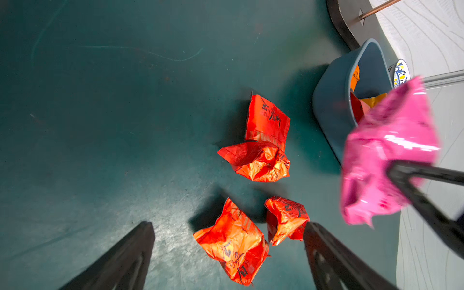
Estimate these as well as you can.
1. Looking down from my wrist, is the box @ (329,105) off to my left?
no
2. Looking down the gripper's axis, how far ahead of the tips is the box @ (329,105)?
18.6 centimetres
